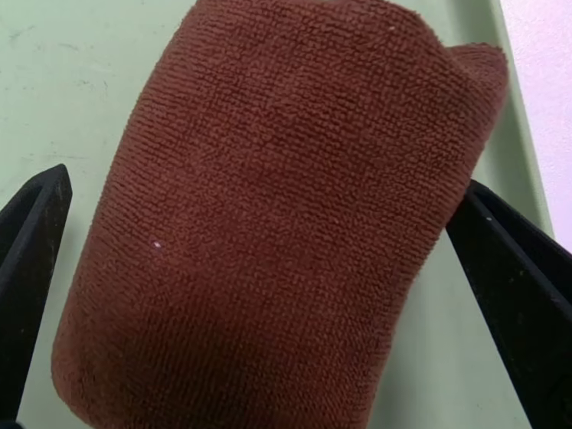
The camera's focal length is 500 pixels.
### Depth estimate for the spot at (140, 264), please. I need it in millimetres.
around 94 mm

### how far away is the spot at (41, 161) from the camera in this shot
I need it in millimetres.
around 146 mm

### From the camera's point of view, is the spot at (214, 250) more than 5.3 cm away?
yes

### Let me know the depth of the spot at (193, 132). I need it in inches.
around 3.7 in

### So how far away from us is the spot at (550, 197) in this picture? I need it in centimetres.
around 16.1 cm

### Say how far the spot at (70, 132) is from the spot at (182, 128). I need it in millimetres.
around 70 mm

